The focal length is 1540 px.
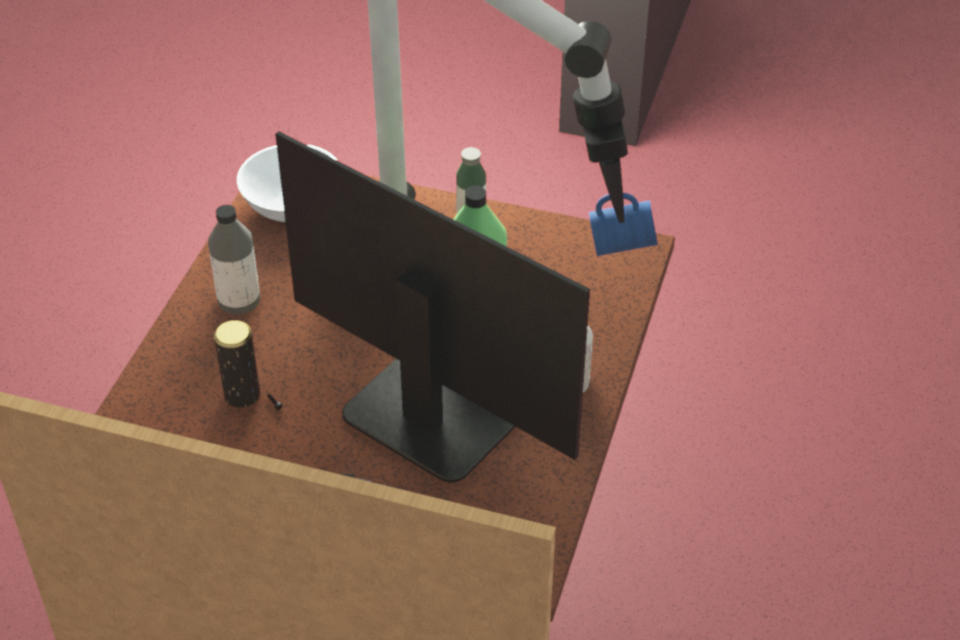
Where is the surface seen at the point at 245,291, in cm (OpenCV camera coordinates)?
(-35.9, -4.4, 236.1)

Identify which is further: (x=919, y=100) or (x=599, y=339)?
(x=919, y=100)

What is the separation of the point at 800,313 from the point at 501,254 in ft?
5.114

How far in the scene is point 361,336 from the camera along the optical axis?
2.222m

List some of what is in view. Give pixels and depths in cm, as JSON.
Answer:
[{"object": "bottle", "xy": [233, 263], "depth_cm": 231.4}, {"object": "can", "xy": [237, 364], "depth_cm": 218.1}]

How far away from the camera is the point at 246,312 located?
2.391 metres

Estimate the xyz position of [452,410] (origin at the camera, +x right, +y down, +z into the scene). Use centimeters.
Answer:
(-4.0, 13.1, 223.4)

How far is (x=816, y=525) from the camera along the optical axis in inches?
114.56

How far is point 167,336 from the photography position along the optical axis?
7.724ft

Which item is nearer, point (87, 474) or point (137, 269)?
point (87, 474)

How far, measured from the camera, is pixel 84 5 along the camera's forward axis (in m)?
4.153

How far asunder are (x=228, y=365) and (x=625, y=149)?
63.8 cm

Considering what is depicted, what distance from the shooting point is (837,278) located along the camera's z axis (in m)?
3.394

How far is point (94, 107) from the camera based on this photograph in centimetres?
383.1

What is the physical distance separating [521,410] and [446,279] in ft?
0.694

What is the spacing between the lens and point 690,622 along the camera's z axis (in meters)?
2.755

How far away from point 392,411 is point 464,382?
15.9 centimetres

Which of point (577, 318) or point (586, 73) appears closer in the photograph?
point (577, 318)
